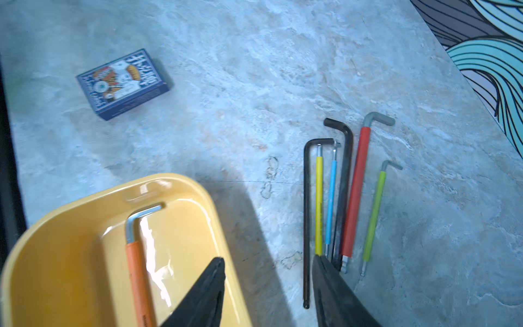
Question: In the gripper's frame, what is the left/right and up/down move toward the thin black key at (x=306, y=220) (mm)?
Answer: right by 54 mm, down by 84 mm

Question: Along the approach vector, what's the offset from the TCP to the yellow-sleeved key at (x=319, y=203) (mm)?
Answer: approx. 135 mm

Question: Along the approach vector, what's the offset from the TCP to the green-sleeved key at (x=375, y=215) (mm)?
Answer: approx. 134 mm

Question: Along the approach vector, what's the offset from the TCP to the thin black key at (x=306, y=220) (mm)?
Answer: approx. 122 mm

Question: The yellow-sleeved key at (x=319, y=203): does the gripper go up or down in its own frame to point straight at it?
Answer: down

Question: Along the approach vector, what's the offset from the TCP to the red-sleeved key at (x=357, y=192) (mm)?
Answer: approx. 149 mm

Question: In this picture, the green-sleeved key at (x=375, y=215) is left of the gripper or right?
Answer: right

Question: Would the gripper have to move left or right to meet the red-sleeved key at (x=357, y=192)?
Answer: right

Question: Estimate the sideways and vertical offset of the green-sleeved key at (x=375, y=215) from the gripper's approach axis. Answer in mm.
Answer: right by 150 mm, down by 86 mm

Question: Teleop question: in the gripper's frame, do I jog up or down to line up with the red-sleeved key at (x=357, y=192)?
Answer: down

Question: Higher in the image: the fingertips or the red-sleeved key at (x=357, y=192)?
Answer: the red-sleeved key at (x=357, y=192)

